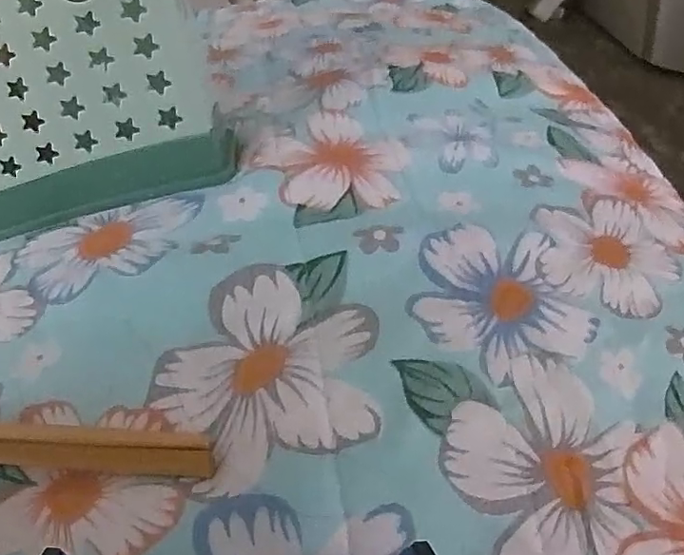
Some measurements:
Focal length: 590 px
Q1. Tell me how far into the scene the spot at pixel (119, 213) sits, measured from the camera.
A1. 0.222m

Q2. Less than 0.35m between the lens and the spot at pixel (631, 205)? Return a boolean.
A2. True

